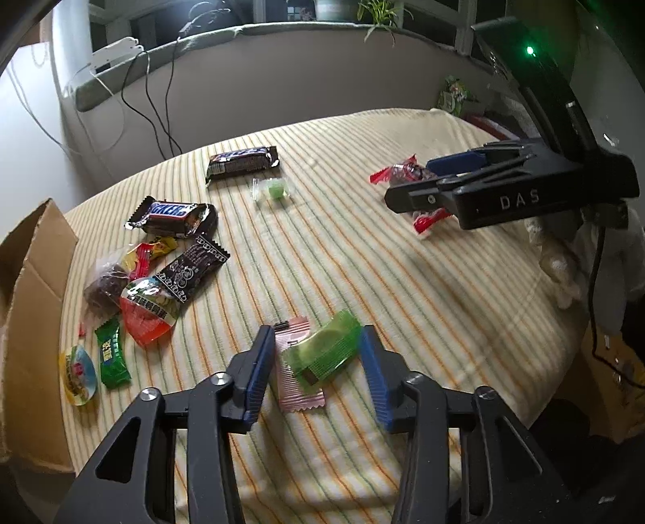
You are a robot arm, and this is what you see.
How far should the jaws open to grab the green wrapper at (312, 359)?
It's about 2.1 centimetres across.
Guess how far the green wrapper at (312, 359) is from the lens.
The green wrapper at (312, 359) sits about 11.4 centimetres away.
